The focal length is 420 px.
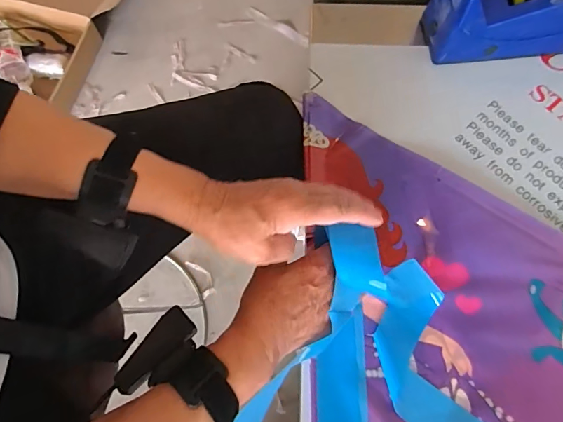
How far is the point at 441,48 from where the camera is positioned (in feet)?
1.429

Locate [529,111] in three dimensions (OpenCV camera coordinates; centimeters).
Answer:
(27.3, -11.0, 45.1)

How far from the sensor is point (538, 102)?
453 mm

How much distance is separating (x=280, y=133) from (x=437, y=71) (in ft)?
0.644

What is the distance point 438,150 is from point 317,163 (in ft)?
0.431

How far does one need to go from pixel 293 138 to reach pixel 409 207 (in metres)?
0.140

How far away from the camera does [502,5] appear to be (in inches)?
15.52

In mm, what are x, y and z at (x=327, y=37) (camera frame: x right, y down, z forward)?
(54, -204, 470)

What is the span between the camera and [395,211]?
0.432m

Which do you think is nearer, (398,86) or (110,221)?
(110,221)

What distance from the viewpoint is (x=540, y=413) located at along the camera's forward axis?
39.2cm

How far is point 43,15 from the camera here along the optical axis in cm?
92.9

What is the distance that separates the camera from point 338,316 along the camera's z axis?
380 mm

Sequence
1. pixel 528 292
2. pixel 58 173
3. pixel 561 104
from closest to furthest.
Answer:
pixel 58 173 < pixel 528 292 < pixel 561 104

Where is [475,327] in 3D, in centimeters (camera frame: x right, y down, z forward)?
(18.2, 10.8, 40.6)

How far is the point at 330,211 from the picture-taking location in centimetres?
32.5

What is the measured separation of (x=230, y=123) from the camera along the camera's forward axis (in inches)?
17.01

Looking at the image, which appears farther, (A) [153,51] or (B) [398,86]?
(A) [153,51]

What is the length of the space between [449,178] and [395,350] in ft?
0.585

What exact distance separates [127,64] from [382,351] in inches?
33.80

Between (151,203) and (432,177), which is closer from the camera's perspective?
(151,203)

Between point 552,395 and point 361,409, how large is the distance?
0.566 feet

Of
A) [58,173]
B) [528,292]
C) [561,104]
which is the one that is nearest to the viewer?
[58,173]
